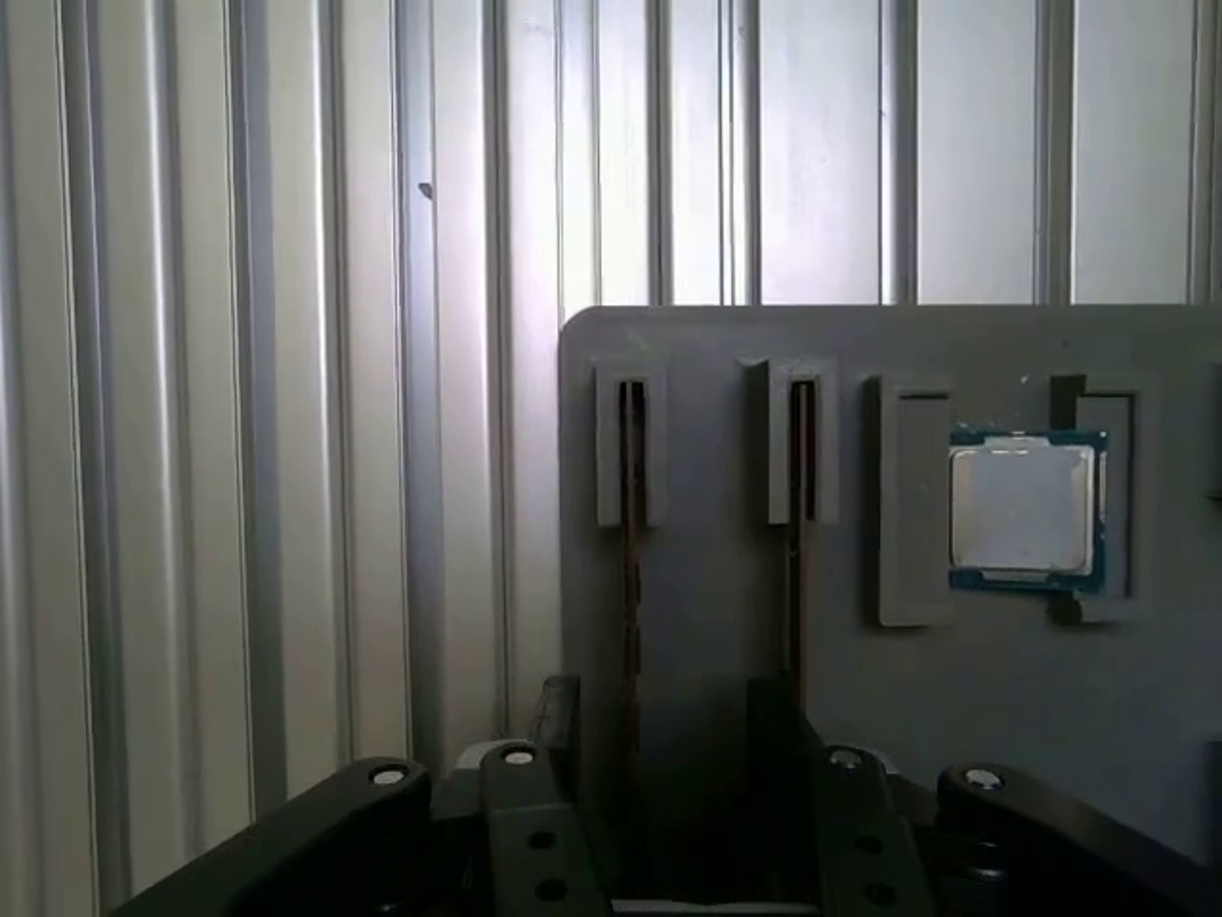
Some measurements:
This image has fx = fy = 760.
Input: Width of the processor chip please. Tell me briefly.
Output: To grasp the processor chip, the gripper must open about 0.033 m.
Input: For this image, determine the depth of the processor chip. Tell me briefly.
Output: From the viewpoint of this photo, the processor chip is 0.173 m away.
